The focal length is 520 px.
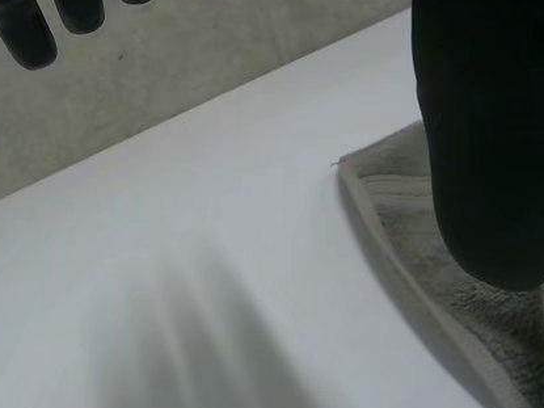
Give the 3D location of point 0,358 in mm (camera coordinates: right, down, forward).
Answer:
(-191, 109, 352)

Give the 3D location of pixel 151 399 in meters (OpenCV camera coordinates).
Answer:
(-0.064, 0.103, 0.271)

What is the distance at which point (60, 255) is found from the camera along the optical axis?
18.15 inches

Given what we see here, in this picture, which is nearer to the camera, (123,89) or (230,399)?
(230,399)

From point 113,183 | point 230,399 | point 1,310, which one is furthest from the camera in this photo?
point 113,183

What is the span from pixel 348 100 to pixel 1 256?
1.302ft

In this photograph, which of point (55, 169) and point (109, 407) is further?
point (55, 169)

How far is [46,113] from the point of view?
62.6 cm

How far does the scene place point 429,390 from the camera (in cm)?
22.5

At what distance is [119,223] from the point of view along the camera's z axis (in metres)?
0.48

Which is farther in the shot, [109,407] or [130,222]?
[130,222]

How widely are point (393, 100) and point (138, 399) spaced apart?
1.271 ft

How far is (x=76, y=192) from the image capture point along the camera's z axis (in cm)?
57.9

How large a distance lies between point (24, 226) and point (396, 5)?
0.59 meters

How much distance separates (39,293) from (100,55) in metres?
0.34

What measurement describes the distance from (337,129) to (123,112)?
30.2cm

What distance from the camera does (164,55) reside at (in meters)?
0.66

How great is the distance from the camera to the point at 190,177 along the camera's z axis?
529 mm

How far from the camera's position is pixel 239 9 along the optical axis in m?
0.67

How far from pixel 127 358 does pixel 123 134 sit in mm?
422

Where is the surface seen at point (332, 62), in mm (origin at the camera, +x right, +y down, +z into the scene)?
(78, -186, 674)

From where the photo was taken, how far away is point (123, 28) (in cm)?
62.5

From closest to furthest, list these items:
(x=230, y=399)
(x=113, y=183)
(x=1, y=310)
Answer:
1. (x=230, y=399)
2. (x=1, y=310)
3. (x=113, y=183)
